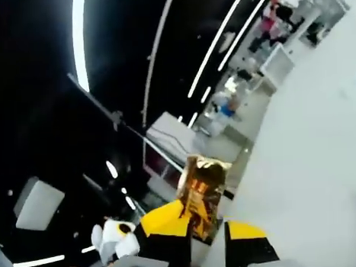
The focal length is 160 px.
How much distance separates the camera from the surface at (197, 209)? -> 12.3cm.
Is the surface at (258, 53) nearer than 140cm to the camera or not? Return a boolean. -> False
What's the z-distance of the surface at (261, 142) from the camera? -> 57.5cm.
Give me the range from the camera to the surface at (82, 214). -> 307.1cm.
